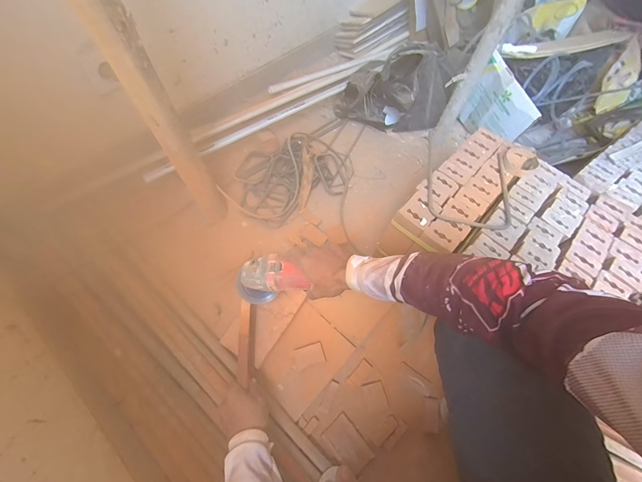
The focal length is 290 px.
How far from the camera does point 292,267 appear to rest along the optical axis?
0.53 m

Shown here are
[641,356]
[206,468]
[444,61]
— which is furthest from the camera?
[444,61]

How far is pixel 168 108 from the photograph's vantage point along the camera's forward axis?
0.50 m

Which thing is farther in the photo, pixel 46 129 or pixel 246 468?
pixel 46 129

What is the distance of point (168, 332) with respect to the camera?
63.3 cm

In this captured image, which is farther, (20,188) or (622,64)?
(622,64)

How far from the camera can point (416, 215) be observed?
0.58 meters

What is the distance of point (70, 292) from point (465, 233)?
2.724 ft

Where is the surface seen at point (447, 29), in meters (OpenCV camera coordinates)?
(0.440, -0.732, 1.020)

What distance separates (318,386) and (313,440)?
9.7cm

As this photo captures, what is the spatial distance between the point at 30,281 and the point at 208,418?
0.48m

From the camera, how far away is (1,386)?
400mm

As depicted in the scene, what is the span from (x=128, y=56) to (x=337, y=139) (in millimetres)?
644

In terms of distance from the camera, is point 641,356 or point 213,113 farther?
point 213,113

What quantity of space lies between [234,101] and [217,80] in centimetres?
8.7

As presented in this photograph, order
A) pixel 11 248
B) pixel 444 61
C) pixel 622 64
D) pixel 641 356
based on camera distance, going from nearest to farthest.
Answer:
1. pixel 641 356
2. pixel 11 248
3. pixel 444 61
4. pixel 622 64

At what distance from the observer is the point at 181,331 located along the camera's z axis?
640mm

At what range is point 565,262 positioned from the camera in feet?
1.84

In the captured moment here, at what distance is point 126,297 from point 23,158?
1.182ft

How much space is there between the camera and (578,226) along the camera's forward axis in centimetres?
58.9

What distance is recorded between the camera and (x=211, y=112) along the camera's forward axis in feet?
2.94

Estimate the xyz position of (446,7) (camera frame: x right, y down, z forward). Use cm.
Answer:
(43.2, -80.1, 100.8)

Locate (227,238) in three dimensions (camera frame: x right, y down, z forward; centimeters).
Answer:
(-24.5, -0.7, 76.7)
